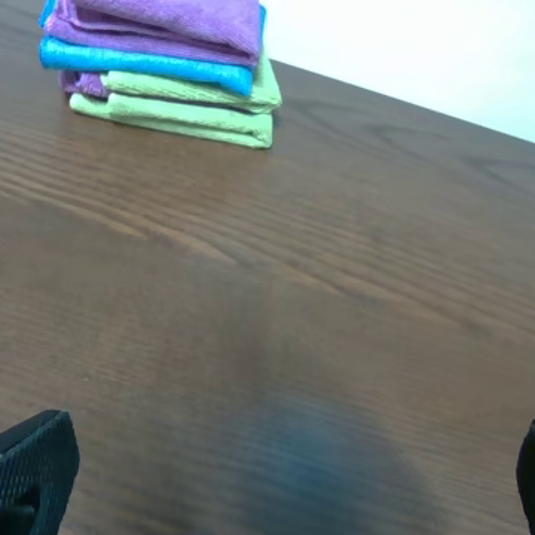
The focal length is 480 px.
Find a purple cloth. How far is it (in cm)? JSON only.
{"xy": [204, 30], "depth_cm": 35.2}
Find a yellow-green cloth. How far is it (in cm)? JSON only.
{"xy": [137, 83], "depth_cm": 37.0}
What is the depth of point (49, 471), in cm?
8.7
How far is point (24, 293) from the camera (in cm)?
26.6
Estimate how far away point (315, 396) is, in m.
0.265
